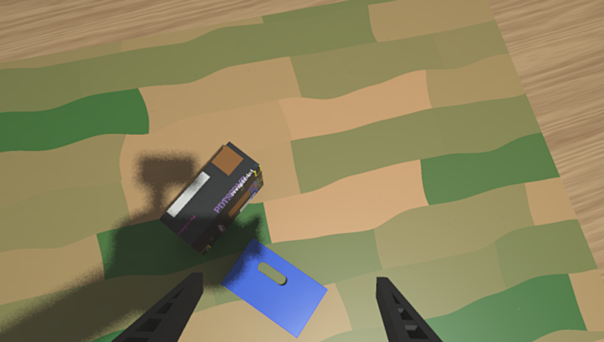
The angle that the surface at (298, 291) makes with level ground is 0 deg.
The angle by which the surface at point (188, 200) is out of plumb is 90 deg.
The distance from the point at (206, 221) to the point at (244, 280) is 8.4 cm.
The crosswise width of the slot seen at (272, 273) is 1.1 cm.
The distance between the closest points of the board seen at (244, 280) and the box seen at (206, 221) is 2.9 cm.
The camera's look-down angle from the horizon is 73 deg.
